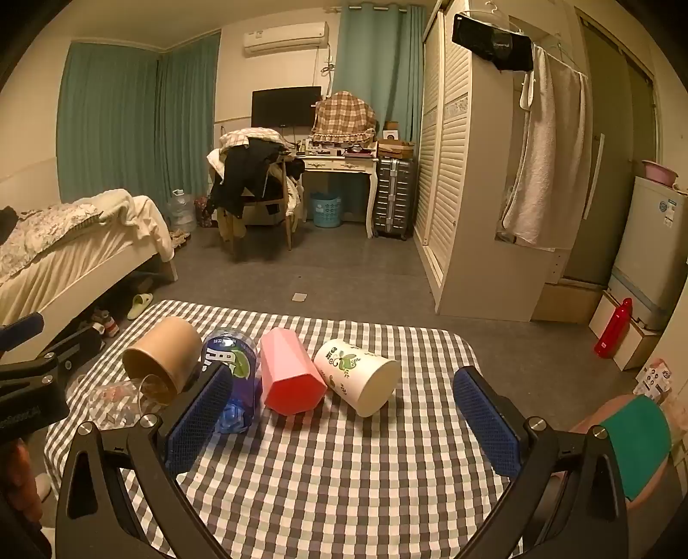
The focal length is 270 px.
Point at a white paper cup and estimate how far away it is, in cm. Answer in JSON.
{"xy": [364, 377], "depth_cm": 24.5}
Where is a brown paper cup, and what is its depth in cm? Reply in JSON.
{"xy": [168, 352], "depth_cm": 23.9}
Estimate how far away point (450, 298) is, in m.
1.269
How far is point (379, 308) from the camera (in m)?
1.373
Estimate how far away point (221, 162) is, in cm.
145.4
